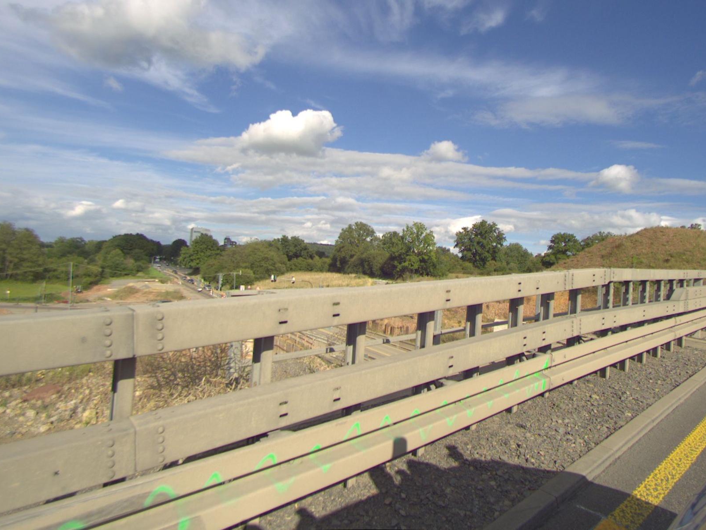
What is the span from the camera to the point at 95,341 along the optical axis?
39.7 ft

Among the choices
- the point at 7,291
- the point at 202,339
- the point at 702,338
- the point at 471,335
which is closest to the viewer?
the point at 702,338

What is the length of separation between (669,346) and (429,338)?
131 ft

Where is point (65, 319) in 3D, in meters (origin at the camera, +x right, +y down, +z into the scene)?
(-31.89, 5.81, 50.30)

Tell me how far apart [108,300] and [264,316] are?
32.8 m

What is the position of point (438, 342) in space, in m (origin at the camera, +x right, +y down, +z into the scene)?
(8.45, 7.33, 42.92)

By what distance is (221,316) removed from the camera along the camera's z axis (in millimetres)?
65343

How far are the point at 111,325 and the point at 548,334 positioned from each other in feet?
171

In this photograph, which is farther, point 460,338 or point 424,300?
point 424,300

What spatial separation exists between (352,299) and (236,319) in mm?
19636

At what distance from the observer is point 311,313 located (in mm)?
73865

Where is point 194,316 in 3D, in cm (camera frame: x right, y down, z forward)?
(-2225, 700, 6283)

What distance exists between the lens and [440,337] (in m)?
45.2

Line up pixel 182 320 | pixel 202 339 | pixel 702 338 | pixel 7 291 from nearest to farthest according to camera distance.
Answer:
pixel 702 338 < pixel 202 339 < pixel 182 320 < pixel 7 291

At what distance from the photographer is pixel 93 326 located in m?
51.0

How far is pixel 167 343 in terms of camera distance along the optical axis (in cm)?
4861

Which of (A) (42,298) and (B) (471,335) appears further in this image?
(A) (42,298)

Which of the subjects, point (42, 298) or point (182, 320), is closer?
point (182, 320)

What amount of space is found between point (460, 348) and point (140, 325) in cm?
3805

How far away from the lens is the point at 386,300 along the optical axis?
75950mm

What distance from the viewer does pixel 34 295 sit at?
69.9 meters

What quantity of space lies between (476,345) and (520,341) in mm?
4710

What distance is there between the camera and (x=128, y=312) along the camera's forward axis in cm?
6318
